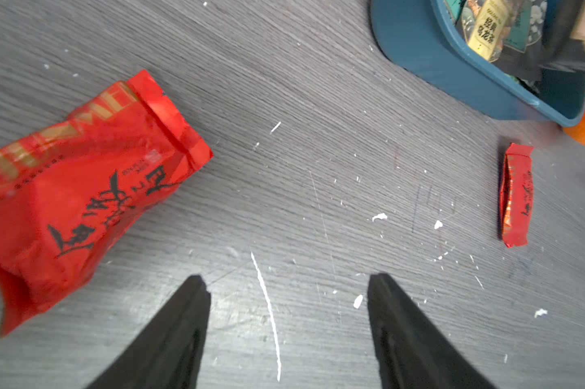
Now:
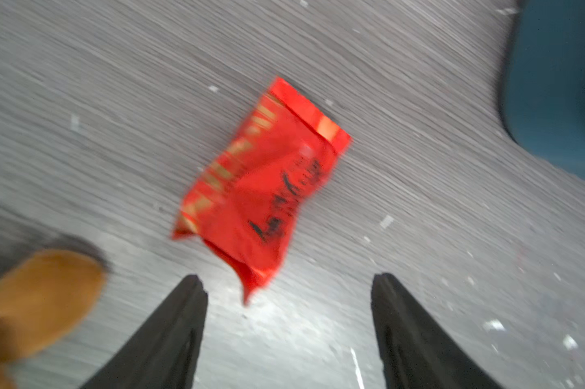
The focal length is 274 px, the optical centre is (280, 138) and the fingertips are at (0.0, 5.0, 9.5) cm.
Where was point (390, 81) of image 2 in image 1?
out of view
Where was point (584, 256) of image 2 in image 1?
[443, 154]
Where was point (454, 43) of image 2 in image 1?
out of view
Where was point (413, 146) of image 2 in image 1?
[296, 55]
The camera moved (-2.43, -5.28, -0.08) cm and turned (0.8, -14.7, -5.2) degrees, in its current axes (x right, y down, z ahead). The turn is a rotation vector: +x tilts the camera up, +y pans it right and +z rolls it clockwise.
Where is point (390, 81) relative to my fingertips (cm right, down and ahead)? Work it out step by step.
Same point in image 1: out of view, so can't triangulate
Estimated depth ~ 17.8 cm
Right of the camera ~ 7.1 cm
Down from the camera ~ -3.5 cm
Offset = (right, down, depth) - fingertips = (7.1, -3.5, 17.8) - (0.0, 5.0, 9.5) = (7.1, -8.5, 8.3) cm
Is that point where the fingertips would close? no
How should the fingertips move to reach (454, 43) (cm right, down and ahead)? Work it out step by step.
Same point in image 1: out of view, so can't triangulate
Estimated depth ~ 19.0 cm
Right of the camera ~ 12.1 cm
Down from the camera ~ -6.2 cm
Offset = (right, down, depth) - fingertips = (12.1, -6.2, 19.0) - (0.0, 5.0, 9.5) = (12.1, -11.2, 9.5) cm
Is that point where the fingertips would close? no
